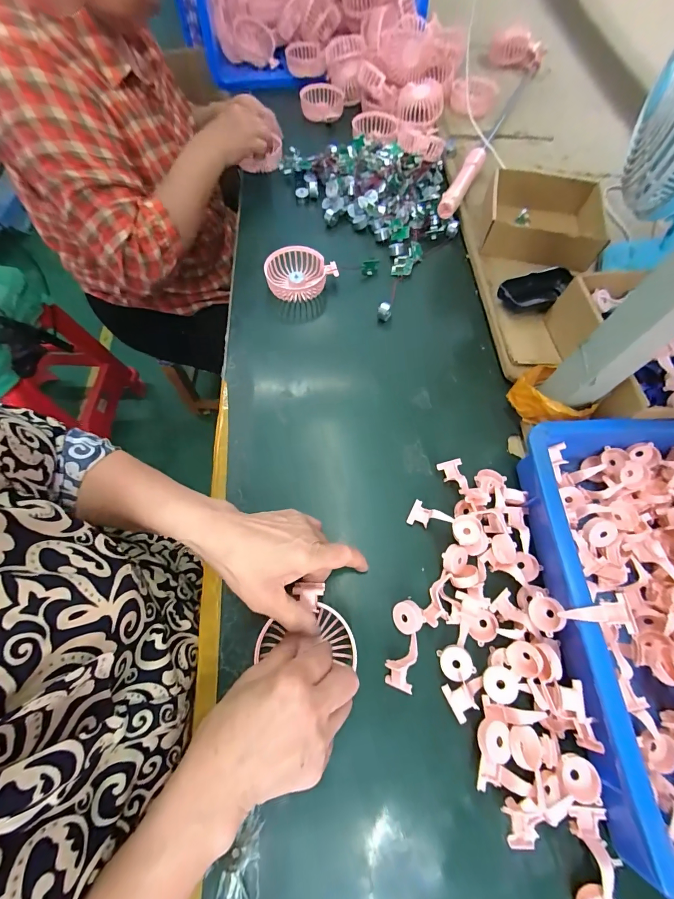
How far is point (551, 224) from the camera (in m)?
0.515
